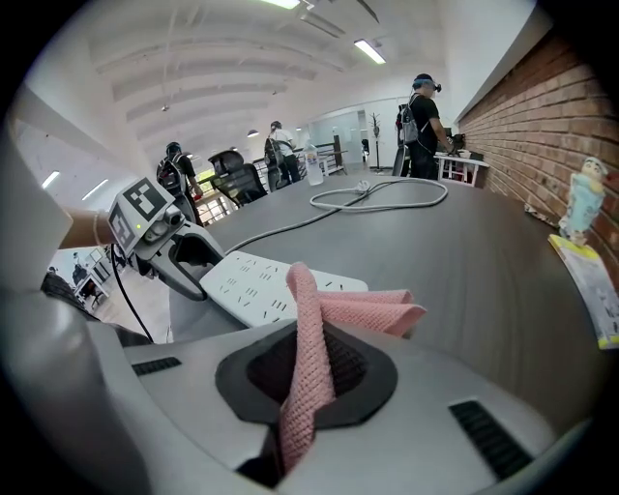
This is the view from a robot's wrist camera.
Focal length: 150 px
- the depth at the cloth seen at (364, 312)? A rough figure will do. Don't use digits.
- Eleven centimetres
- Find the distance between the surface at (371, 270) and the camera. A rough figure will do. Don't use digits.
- Eighteen centimetres
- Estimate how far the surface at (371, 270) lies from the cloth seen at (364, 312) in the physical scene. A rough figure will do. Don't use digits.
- Nine centimetres
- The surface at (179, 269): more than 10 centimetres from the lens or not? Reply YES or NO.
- YES
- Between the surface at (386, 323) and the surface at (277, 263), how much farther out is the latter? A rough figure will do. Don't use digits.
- Nine centimetres
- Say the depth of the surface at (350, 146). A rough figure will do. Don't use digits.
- Four hundred seventy-three centimetres
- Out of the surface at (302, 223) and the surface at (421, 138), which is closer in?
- The surface at (302, 223)
